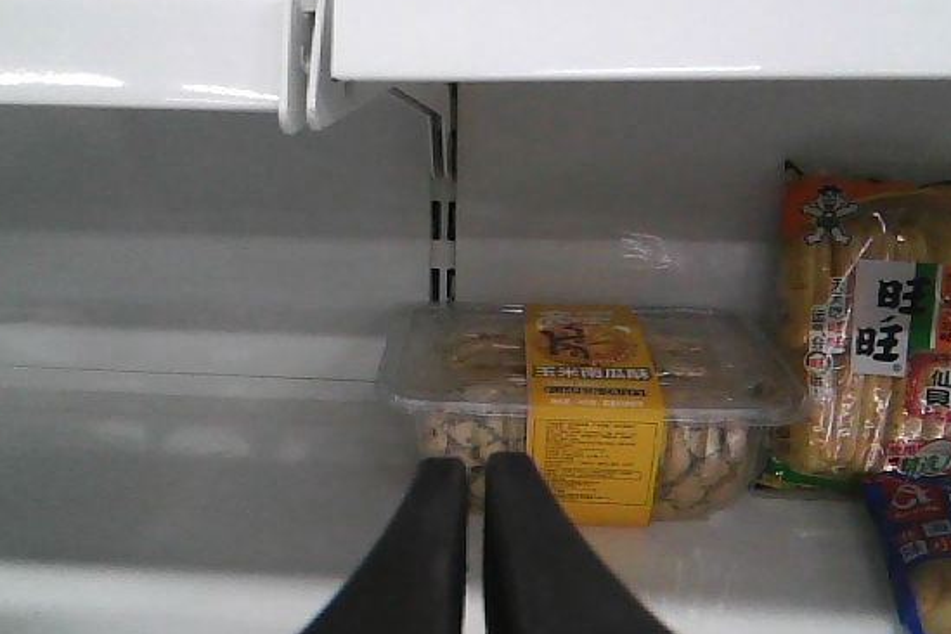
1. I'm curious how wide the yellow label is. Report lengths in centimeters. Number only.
7
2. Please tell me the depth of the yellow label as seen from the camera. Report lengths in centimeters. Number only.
45
